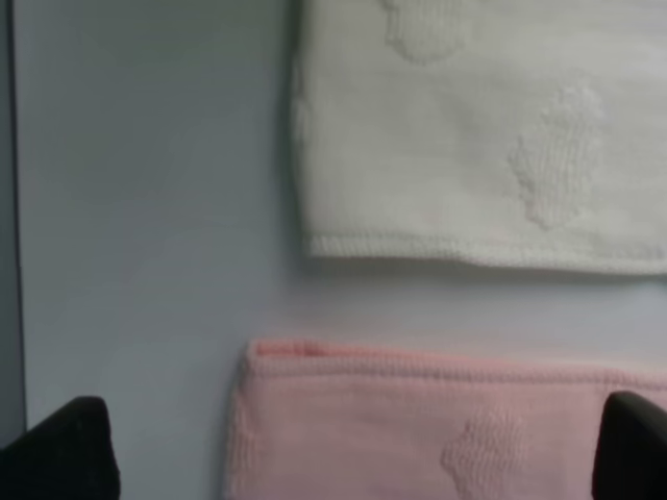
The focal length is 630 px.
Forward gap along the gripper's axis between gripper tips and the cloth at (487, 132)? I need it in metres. Looks like 0.082 metres.
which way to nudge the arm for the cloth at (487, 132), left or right For the cloth at (487, 132), it's right.
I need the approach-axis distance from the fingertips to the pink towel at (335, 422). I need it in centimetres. 6.3 centimetres in the pointing direction.
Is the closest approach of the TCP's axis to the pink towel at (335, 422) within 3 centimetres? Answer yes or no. no
